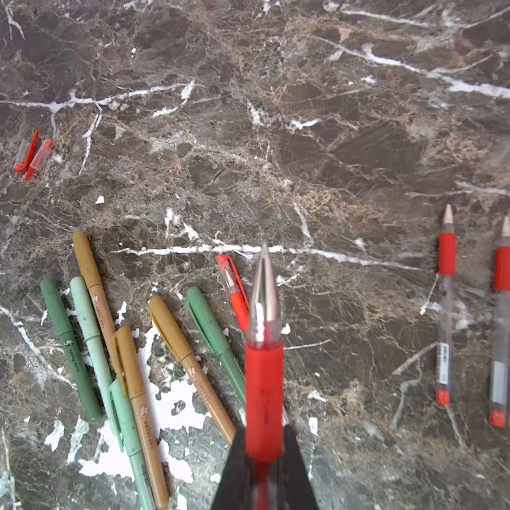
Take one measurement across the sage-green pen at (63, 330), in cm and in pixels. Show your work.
Real span ≈ 13.8 cm
Opposite edges: (45, 278), (96, 422)
Span in pixels = sqrt((96 - 45)^2 + (422 - 278)^2) = 153 px
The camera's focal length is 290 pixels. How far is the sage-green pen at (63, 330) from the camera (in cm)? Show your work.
Distance from the camera = focal length * real span / span in pixels = 290 * 13.8 / 153 = 26.2 cm
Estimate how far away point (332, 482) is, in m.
0.207
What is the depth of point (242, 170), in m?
0.273
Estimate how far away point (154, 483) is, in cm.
22.5
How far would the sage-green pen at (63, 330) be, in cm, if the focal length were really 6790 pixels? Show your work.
Distance from the camera = focal length * real span / span in pixels = 6790 * 13.8 / 153 = 612.4 cm
